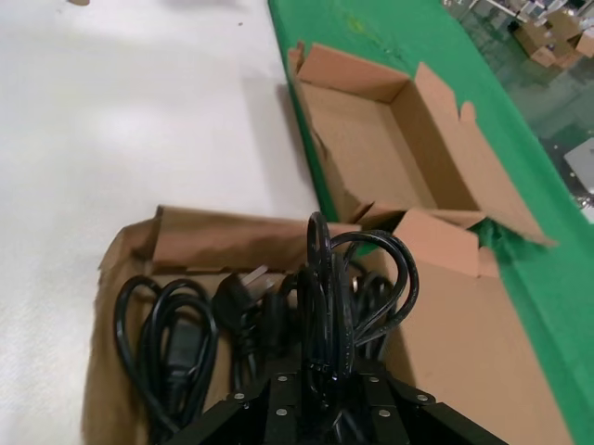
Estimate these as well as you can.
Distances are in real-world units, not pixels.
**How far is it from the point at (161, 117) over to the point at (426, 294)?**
32.0 centimeters

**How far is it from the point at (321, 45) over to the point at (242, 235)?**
29.9 centimeters

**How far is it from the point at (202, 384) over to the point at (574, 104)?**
499.7 centimeters

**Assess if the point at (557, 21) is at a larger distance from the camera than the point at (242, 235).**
Yep

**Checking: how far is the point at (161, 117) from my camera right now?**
36.7 centimeters

